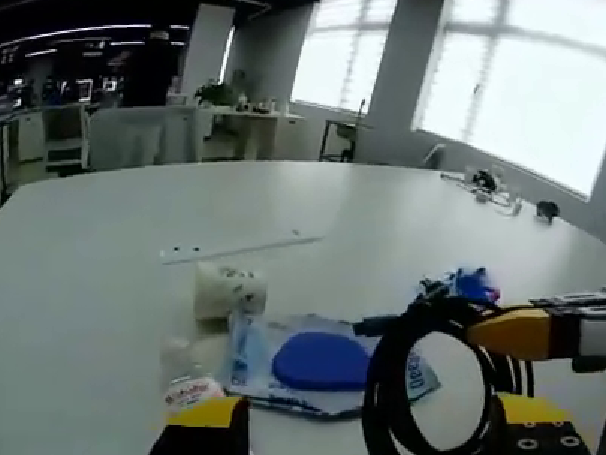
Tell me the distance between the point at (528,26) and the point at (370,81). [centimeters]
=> 186.6 cm
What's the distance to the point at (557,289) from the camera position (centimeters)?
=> 54.3 cm
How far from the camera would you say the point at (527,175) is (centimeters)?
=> 190.1 cm
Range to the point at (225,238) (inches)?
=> 21.6 in
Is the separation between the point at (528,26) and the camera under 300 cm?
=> yes
